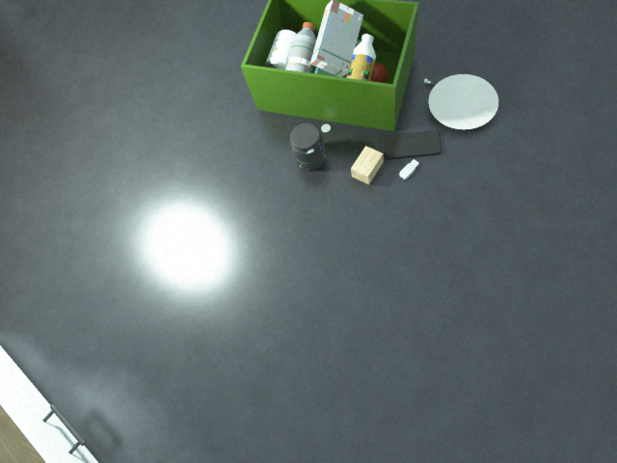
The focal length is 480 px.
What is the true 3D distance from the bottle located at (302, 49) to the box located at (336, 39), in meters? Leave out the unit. 0.088
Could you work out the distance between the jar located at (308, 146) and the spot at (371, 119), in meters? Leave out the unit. 0.198
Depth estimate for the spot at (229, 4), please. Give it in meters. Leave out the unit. 1.499
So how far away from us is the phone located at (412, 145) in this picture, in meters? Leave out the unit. 1.201
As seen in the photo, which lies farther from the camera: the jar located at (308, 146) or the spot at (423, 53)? spot at (423, 53)
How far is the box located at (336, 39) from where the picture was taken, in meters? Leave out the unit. 1.160
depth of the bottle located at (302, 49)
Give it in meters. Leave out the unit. 1.177
